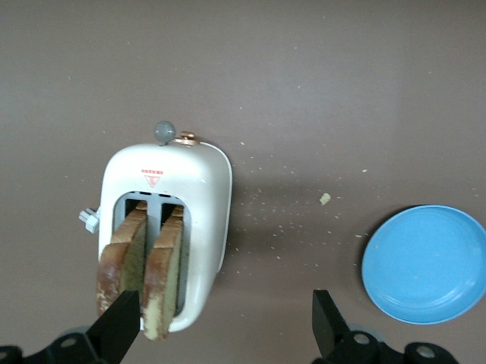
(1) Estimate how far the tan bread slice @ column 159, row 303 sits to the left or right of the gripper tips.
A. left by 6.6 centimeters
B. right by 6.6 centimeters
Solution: A. left by 6.6 centimeters
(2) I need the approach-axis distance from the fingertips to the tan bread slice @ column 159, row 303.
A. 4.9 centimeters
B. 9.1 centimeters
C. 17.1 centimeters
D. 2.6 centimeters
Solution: B. 9.1 centimeters
